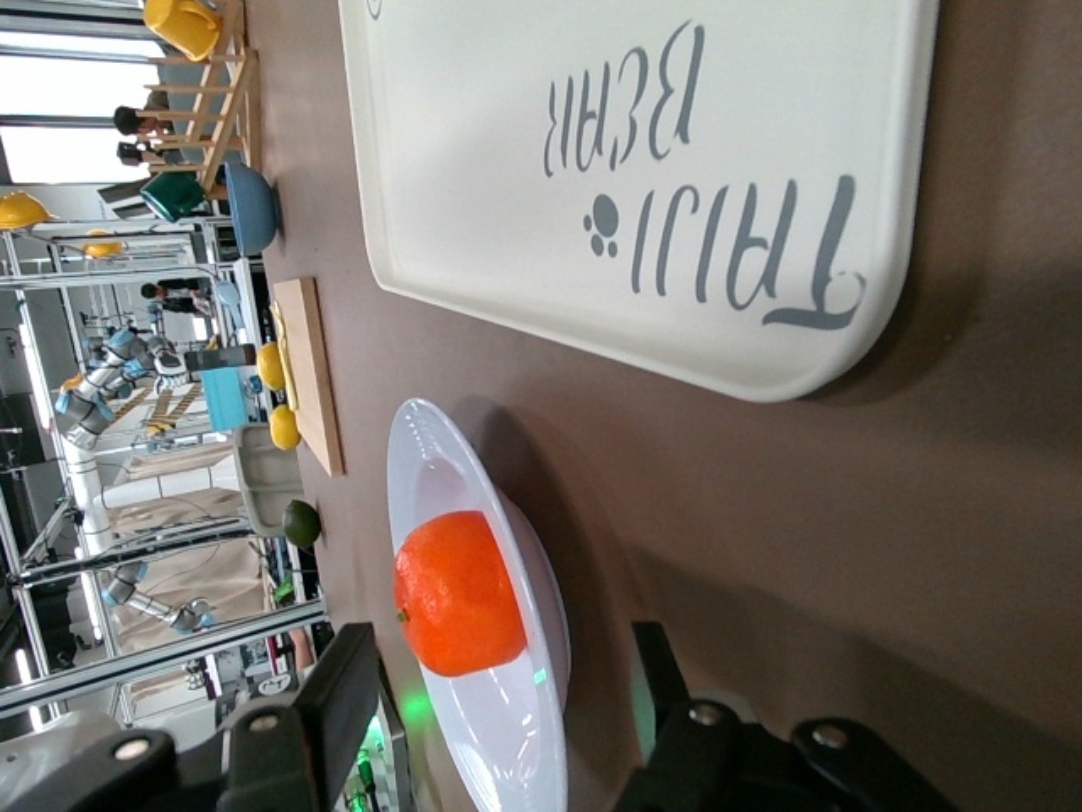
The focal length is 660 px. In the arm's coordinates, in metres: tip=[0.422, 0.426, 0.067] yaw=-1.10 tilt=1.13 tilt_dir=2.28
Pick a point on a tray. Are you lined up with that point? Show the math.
Tray: pixel (677, 186)
Going straight down, the gripper lands at: (710, 577)
Offset right in the picture ≈ -0.020 m
Offset up in the picture ≈ 0.109 m
Picture right, in the arm's axes = (cos(yaw), sin(yaw)) = (cos(-1.10), sin(-1.10)) = (0.454, -0.891)
Picture up, in the arm's axes = (-sin(yaw), cos(yaw)) = (0.891, 0.454)
Move = offset right × picture right + offset up × picture up = -0.020 × (0.454, -0.891) + 0.109 × (0.891, 0.454) = (0.088, 0.067) m
Goal = tip + move = (0.422, 0.426) + (0.088, 0.067) = (0.510, 0.493) m
Distance to move = √(0.088² + 0.067²) = 0.111 m
Lined up (within 0.02 m)? 0.111 ≥ 0.02, so no
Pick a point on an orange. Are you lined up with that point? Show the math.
Orange: pixel (457, 592)
Going straight down, the gripper lands at: (710, 577)
Offset right in the picture ≈ -0.103 m
Offset up in the picture ≈ -0.055 m
Picture right, in the arm's axes = (cos(yaw), sin(yaw)) = (cos(-1.10), sin(-1.10)) = (0.454, -0.891)
Picture up, in the arm's axes = (-sin(yaw), cos(yaw)) = (0.891, 0.454)
Move = offset right × picture right + offset up × picture up = -0.103 × (0.454, -0.891) + (-0.055) × (0.891, 0.454) = (-0.096, 0.067) m
Goal = tip + move = (0.422, 0.426) + (-0.096, 0.067) = (0.326, 0.493) m
Distance to move = √((-0.096)² + 0.067²) = 0.117 m
Lined up (within 0.02 m)? 0.117 ≥ 0.02, so no
